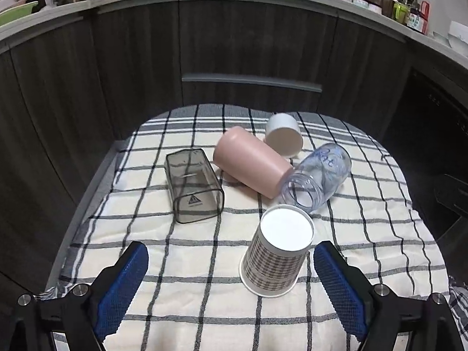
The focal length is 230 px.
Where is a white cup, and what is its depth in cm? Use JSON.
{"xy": [285, 140], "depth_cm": 38.0}
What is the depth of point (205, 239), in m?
0.28
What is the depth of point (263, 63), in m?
0.80
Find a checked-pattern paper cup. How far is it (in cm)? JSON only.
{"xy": [276, 255], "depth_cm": 18.6}
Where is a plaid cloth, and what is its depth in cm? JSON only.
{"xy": [197, 319], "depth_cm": 21.0}
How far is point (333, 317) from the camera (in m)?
0.21
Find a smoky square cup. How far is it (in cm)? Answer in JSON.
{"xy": [193, 186], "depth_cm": 27.9}
